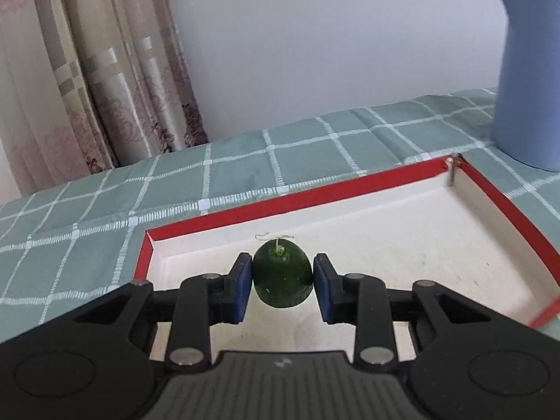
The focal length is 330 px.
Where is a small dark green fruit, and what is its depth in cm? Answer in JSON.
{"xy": [283, 275], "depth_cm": 13.3}
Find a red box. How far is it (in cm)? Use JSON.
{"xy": [515, 215], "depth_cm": 22.0}
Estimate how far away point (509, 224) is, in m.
0.226
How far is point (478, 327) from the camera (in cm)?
6.3
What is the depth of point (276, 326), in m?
0.218
